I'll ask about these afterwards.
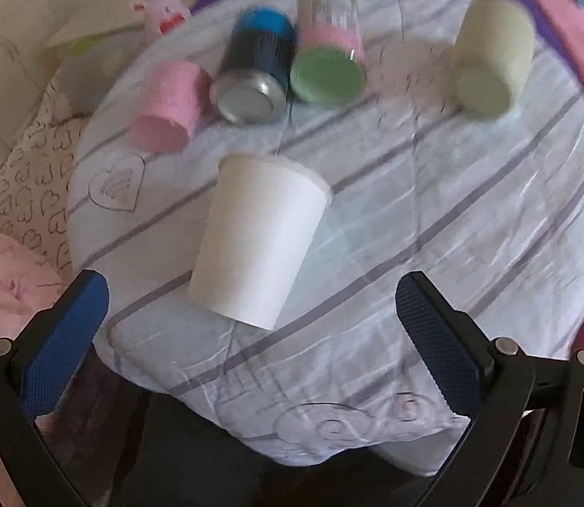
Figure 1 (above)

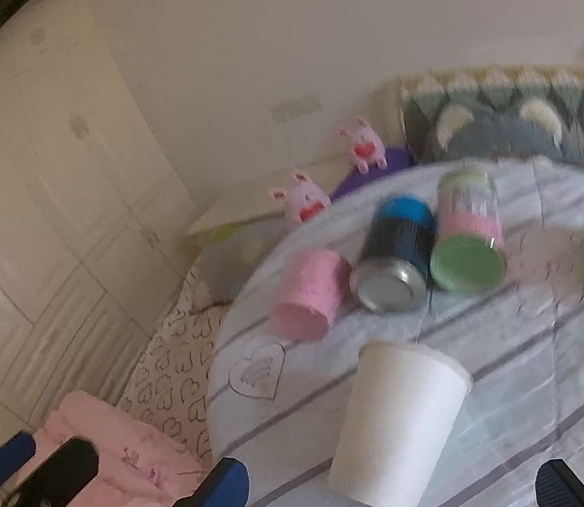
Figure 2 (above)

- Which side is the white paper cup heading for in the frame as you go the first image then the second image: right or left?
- right
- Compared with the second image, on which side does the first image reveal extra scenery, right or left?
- right
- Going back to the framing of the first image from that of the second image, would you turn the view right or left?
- right
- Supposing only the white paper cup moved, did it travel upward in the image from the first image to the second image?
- no
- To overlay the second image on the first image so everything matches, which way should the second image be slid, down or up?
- up
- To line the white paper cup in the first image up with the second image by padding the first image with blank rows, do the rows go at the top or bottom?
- top
